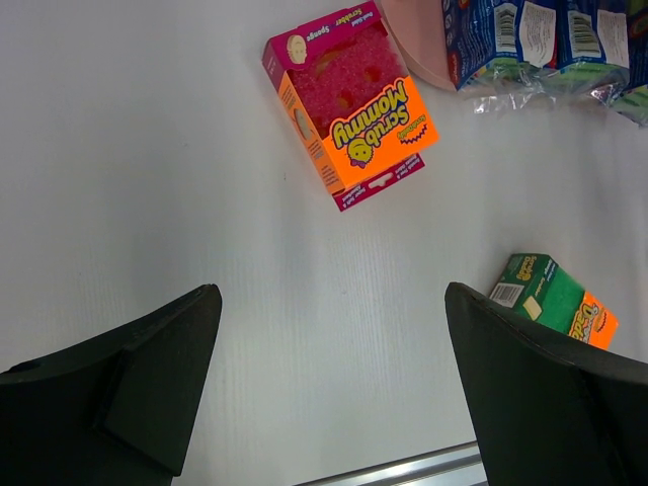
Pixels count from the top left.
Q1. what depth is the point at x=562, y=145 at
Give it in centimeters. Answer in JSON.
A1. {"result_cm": 44.5}

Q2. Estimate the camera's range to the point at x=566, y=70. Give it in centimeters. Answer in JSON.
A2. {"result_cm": 34.0}

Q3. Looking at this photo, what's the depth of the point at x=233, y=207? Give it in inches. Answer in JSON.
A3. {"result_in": 13.2}

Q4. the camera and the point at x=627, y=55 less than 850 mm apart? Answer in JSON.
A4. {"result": true}

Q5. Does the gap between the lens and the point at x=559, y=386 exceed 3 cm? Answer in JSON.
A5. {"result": true}

